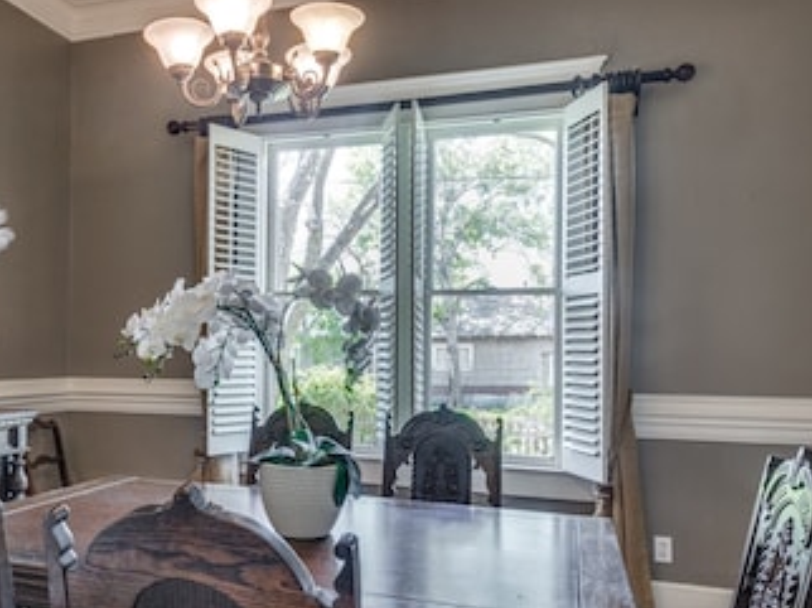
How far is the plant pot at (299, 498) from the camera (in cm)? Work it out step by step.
Opposite edges: (261, 502), (340, 503)
Physical size ≈ 18.3 cm
Apparent size = √((340 − 261)² + (503 − 502)²) = 79 px
Focal length ≈ 770 px
Distance = focal length × physical size / apparent size = 770 × 18.3 / 79 = 178.4 cm
